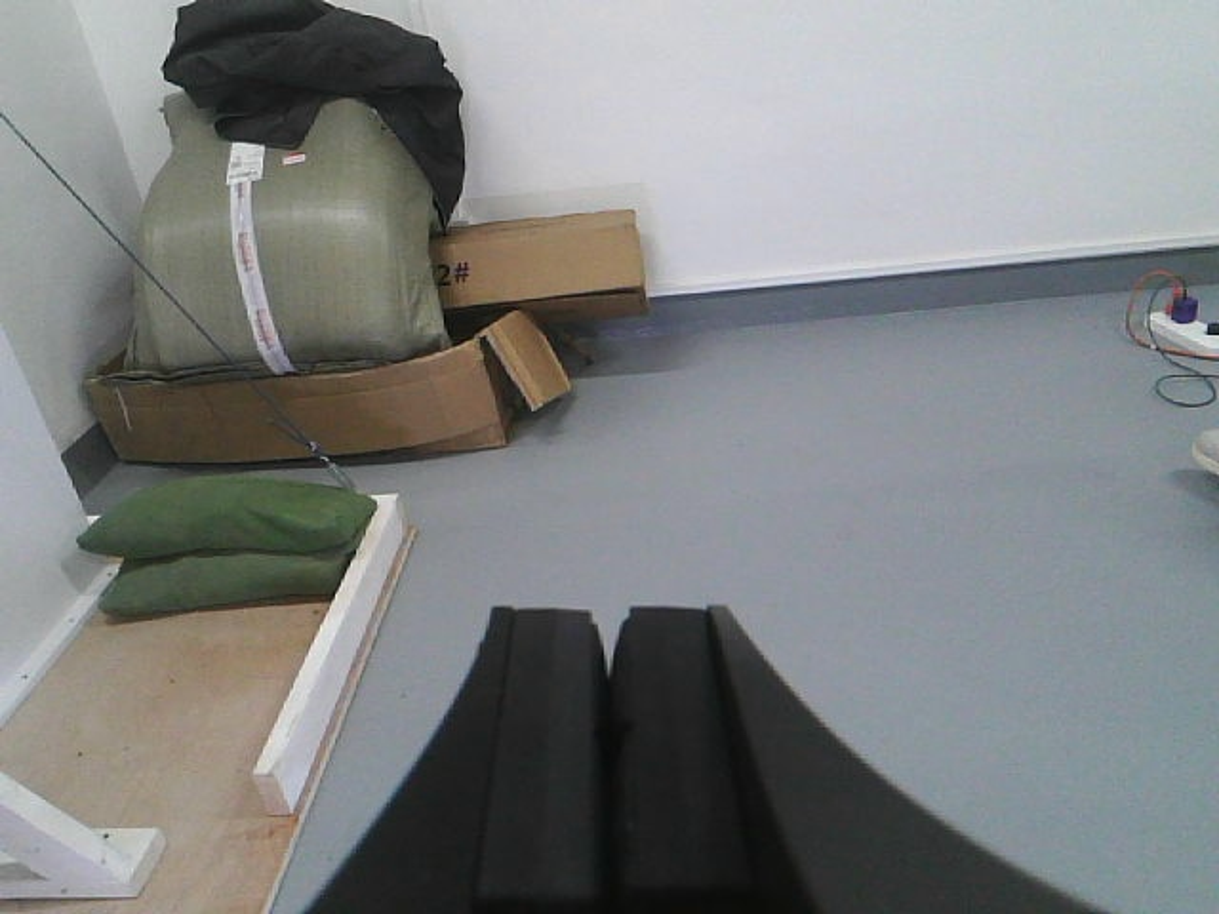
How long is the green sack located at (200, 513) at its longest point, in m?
0.45 meters

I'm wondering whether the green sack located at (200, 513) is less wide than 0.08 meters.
no

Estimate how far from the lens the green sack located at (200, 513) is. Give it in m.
1.58 meters

